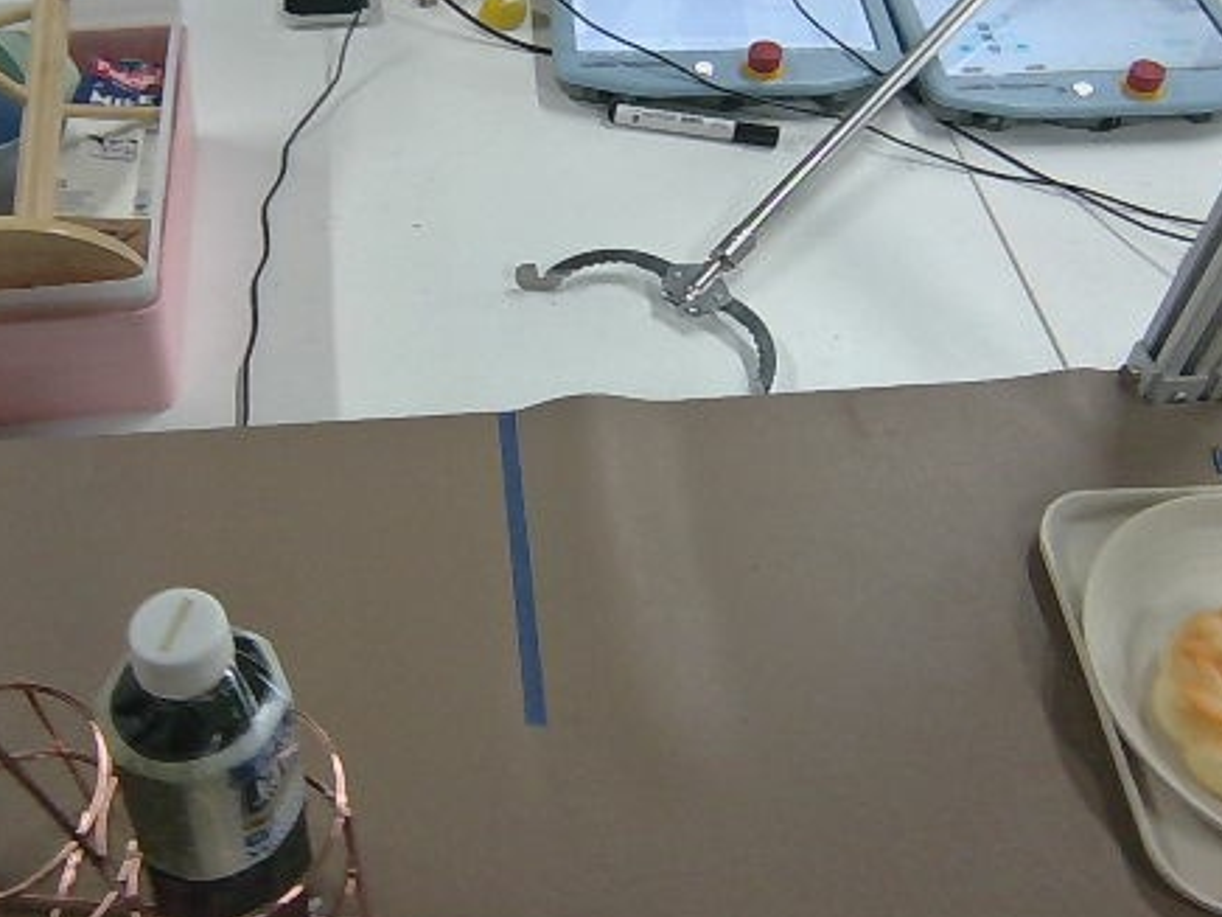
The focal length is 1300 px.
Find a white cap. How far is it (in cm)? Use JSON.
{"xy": [177, 637], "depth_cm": 40.1}
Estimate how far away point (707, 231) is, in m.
1.00
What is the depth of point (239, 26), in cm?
118.5
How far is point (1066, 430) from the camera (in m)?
0.74
